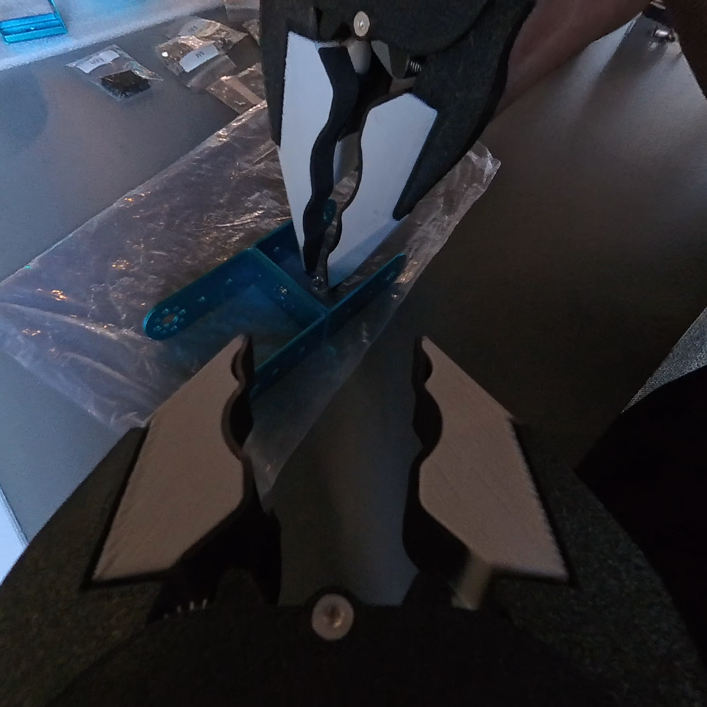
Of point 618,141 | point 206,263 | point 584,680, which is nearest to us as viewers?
point 584,680

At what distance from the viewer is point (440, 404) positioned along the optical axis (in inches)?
3.87

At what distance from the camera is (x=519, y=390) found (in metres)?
0.203

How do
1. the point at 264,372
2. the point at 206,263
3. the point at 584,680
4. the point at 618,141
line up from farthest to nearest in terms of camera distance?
the point at 618,141 → the point at 206,263 → the point at 264,372 → the point at 584,680

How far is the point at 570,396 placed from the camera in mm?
206

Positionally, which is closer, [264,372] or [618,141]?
[264,372]

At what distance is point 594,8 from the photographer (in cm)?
14.2

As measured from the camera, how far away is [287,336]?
19.7 centimetres

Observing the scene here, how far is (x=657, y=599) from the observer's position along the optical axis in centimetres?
5.7

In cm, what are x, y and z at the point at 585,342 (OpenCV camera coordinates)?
(13.4, -0.5, 22.4)

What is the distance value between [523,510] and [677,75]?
0.531 metres

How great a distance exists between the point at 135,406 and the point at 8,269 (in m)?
0.108

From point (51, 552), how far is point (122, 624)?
20mm

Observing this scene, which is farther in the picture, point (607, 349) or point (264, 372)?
point (607, 349)

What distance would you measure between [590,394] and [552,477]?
0.157 m

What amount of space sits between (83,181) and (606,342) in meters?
0.327

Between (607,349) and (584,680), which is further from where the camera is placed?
(607,349)

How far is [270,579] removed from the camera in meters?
0.143

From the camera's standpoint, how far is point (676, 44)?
43.4 cm

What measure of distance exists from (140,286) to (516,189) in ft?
0.849

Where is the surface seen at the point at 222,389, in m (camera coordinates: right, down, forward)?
(-0.036, 0.010, 0.101)

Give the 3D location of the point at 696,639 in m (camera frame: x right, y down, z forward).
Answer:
(0.132, 0.111, 0.144)

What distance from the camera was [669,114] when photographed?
0.362m
